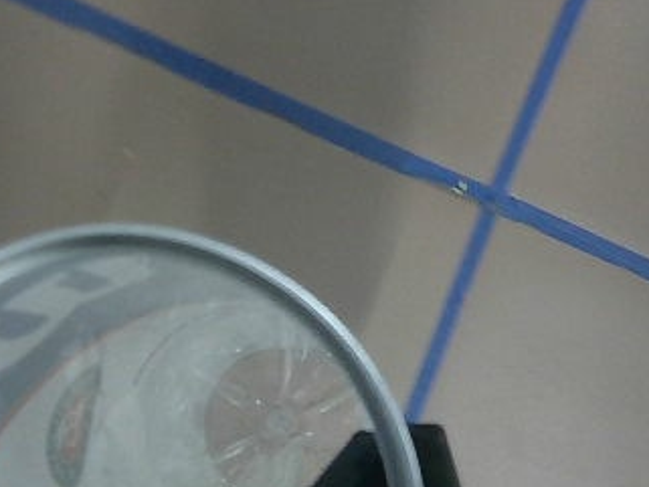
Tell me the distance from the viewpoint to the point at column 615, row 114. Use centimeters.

About 43.3cm.

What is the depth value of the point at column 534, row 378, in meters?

About 0.445m.

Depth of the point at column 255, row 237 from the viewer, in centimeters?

About 36.9cm.

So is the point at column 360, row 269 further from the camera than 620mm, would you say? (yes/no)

No.

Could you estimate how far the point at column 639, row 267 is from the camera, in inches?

About 18.1in.

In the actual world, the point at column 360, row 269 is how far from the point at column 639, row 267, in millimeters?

About 153mm.

